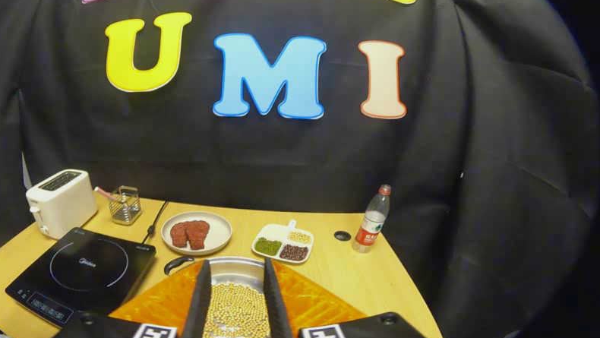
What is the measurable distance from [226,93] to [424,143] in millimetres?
720

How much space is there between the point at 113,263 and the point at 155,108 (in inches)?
21.80

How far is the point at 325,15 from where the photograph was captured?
635 mm

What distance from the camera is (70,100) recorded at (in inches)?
22.02

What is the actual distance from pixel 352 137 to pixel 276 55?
38.0 centimetres

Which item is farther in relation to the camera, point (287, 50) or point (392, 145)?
point (392, 145)

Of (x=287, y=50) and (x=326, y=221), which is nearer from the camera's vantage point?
(x=287, y=50)

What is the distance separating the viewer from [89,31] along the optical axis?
497 millimetres

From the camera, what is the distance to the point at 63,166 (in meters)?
0.603

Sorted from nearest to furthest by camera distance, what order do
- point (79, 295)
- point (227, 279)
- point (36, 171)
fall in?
point (79, 295) → point (227, 279) → point (36, 171)

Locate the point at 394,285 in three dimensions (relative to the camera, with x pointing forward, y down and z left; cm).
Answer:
(52.1, 32.7, -25.9)

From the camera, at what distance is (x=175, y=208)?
744 mm

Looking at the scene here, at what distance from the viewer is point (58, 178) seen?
0.457 metres

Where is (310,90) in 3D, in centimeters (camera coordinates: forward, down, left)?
(71.4, -26.9, -4.0)

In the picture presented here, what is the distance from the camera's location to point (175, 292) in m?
0.094

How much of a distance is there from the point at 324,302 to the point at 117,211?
0.734 meters

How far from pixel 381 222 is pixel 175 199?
2.260 ft

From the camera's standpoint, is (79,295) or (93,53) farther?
(93,53)

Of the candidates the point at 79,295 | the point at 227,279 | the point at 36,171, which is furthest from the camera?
the point at 36,171

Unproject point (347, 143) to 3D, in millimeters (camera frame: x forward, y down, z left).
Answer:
(791, -94, -159)

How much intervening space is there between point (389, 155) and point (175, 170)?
0.746 metres

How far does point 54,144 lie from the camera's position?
1.839ft

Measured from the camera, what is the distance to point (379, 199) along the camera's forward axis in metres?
0.623
